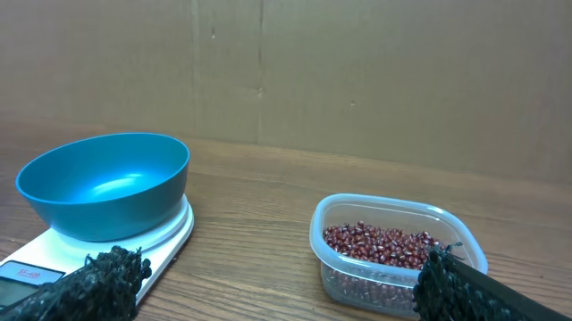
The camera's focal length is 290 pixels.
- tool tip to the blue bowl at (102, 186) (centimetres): 36.6
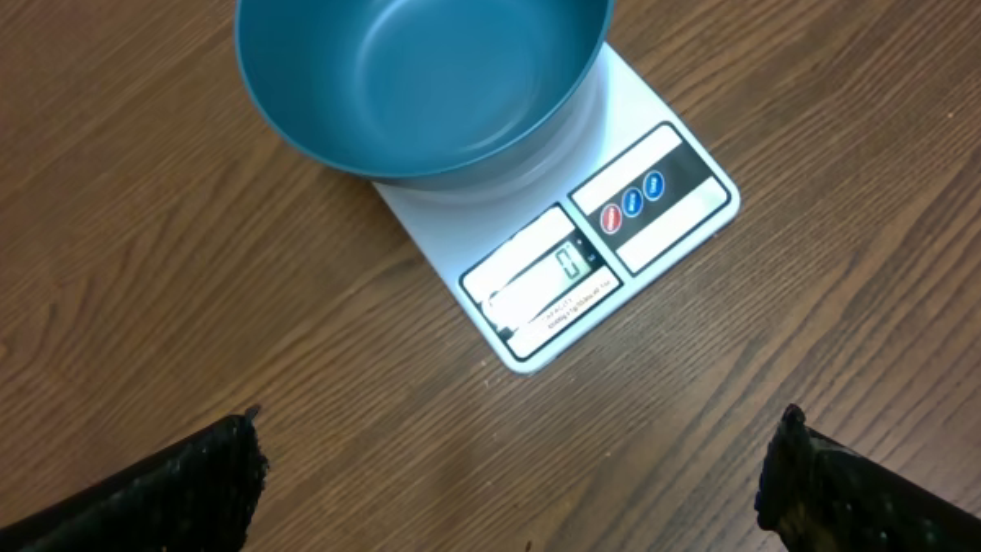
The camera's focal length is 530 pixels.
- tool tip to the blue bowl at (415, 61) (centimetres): 24.9
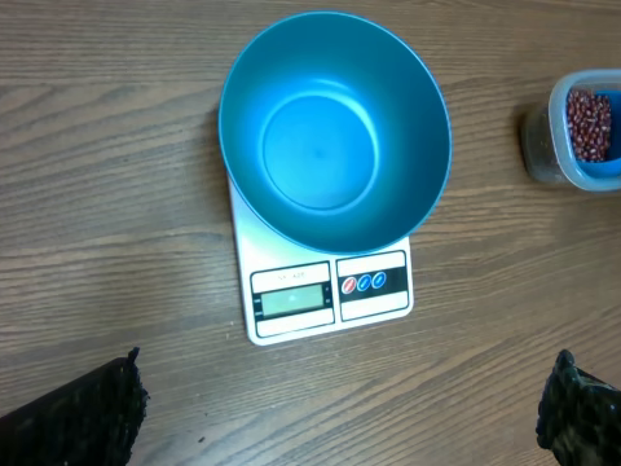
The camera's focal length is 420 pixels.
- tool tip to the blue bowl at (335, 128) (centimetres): 28.5
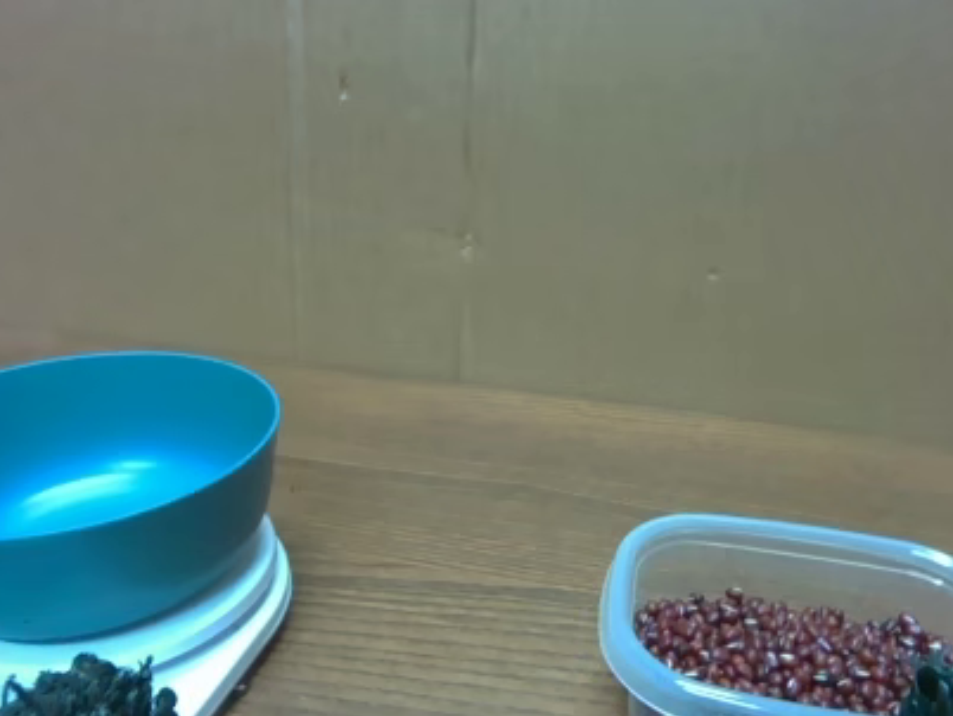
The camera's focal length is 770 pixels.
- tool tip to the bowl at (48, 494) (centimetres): 36.7
